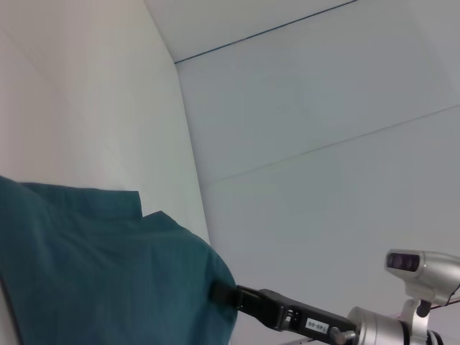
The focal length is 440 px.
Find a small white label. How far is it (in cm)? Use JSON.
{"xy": [321, 327], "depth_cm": 47.6}
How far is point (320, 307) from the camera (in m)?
0.813
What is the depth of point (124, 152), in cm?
55.1
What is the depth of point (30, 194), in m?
0.312
